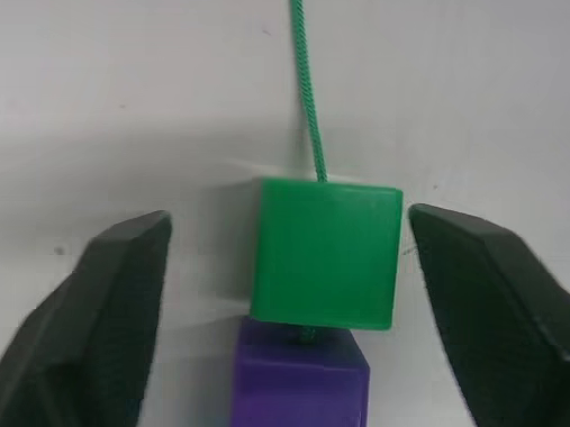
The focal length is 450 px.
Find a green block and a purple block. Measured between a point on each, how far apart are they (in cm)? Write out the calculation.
Green block: at (326, 252), depth ≈ 9.2 cm
Purple block: at (302, 391), depth ≈ 9.5 cm
Difference in the image plane ≈ 3.1 cm
Depth difference = 9.5 - 9.2 = 0.3 cm
Straight-line distance = √(difference in the image plane² + depth difference²) = √(3.1² + 0.3²) = 3.1 cm
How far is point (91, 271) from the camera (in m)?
0.069
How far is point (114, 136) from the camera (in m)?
0.125
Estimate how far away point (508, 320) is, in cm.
6.5
